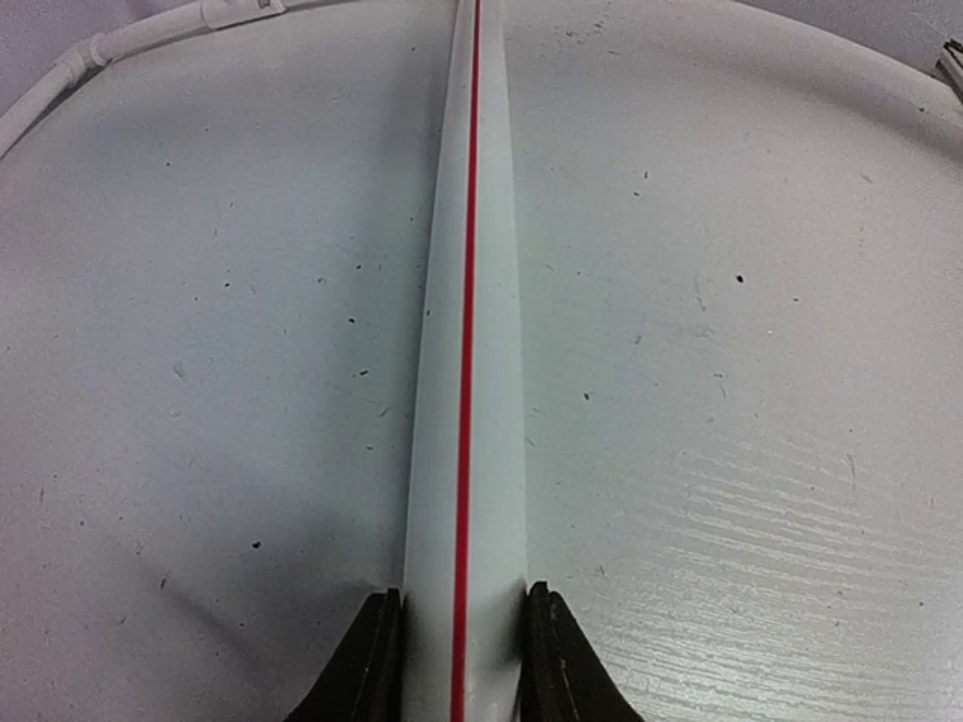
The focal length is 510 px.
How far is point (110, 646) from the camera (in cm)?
9.5
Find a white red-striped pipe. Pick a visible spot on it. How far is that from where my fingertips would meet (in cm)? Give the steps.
Where the fingertips would meet: pixel (470, 610), depth ≈ 9.4 cm
White red-striped pipe: pixel (467, 500), depth ≈ 10.1 cm
Ahead = object depth − fingertip depth = 10.1 − 9.4 = 0.7 cm
Right of the fingertips ≈ -0.1 cm
Down from the fingertips ≈ -2.2 cm
Total distance = √(ahead² + right² + down²) = √(0.7² + (-0.1)² + (-2.2)²) = 2.3 cm
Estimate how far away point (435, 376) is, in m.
0.128
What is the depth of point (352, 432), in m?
0.125
